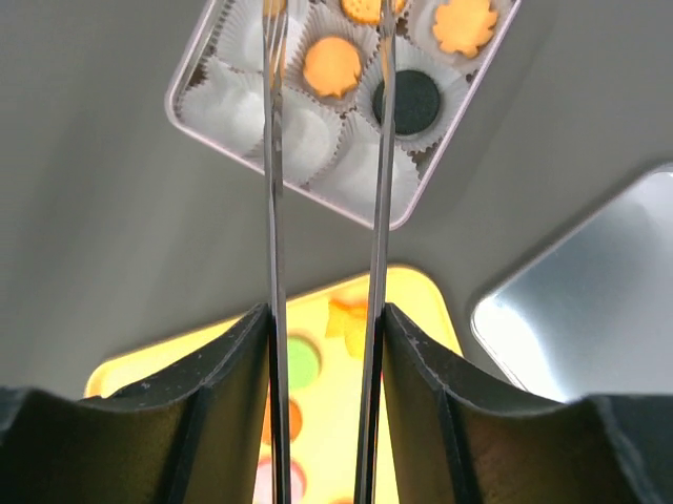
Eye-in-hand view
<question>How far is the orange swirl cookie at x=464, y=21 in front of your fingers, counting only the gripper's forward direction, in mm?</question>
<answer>224 millimetres</answer>
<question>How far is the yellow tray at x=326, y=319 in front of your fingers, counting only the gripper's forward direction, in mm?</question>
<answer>88 millimetres</answer>
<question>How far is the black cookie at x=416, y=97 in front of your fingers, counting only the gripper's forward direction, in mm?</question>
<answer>193 millimetres</answer>
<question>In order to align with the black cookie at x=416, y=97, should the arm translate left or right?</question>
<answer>right</answer>
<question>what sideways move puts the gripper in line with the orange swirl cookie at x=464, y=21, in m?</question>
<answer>right: 0.093 metres</answer>
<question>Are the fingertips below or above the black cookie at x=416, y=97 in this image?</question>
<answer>below</answer>
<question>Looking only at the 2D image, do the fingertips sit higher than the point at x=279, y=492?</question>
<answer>yes</answer>
